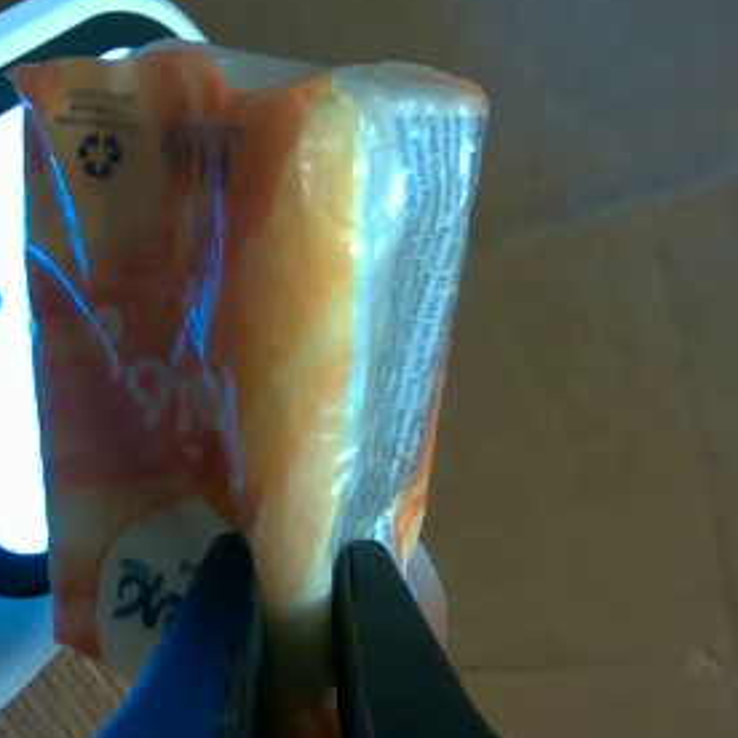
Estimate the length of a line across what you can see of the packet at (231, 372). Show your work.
Physical size ~ 4.5 cm
Opposite edges: (37, 354), (436, 391)
Size in pixels = sqrt((436 - 37)**2 + (391 - 354)**2) = 401 px
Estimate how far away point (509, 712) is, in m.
0.30
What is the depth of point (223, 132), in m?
0.08
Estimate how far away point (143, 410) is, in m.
0.09
